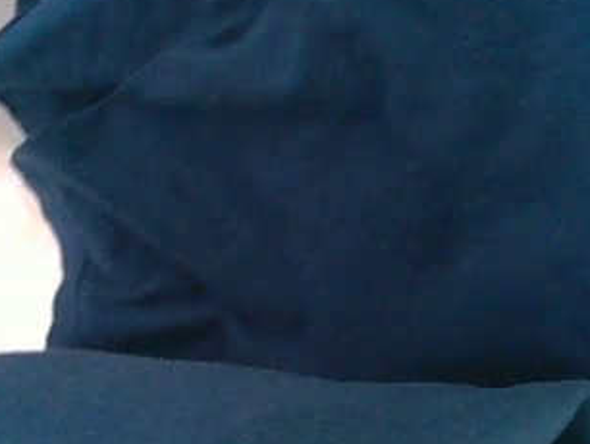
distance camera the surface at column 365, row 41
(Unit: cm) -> 21.0
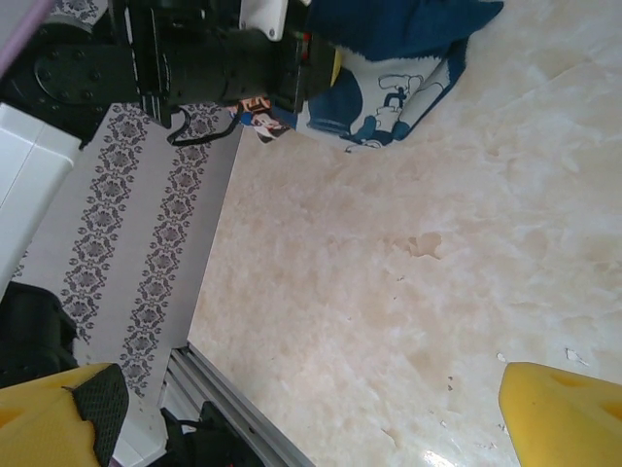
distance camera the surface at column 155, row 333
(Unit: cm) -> 81.5
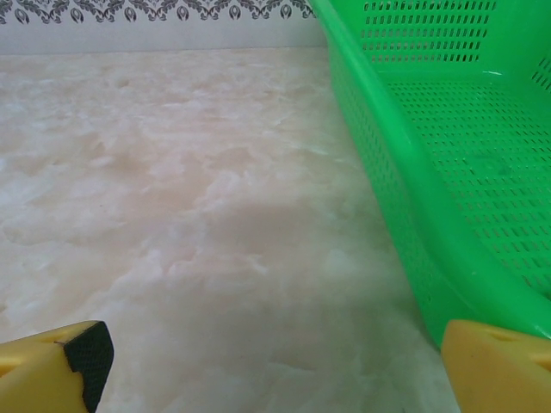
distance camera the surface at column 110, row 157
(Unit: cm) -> 27.2
